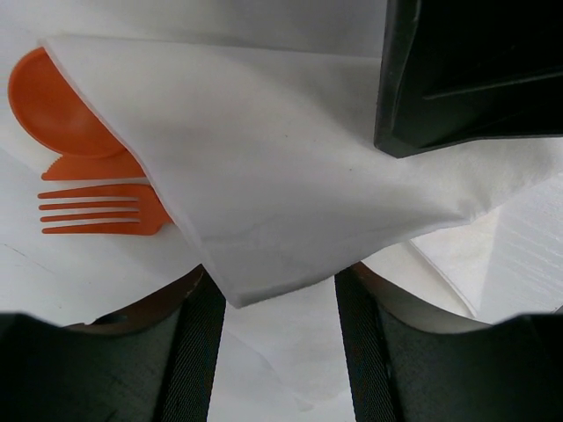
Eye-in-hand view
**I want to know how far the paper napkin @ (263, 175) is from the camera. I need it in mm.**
About 119 mm.

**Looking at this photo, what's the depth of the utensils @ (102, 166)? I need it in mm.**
About 137 mm.

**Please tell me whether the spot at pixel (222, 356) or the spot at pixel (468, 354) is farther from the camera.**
The spot at pixel (222, 356).

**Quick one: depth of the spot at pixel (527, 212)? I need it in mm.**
About 137 mm.

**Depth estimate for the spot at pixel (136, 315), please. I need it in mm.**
About 77 mm.

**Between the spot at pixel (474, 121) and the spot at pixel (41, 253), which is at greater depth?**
The spot at pixel (41, 253).

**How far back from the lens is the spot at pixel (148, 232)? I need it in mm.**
About 151 mm.

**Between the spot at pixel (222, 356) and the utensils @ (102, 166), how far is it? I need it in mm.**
About 114 mm.

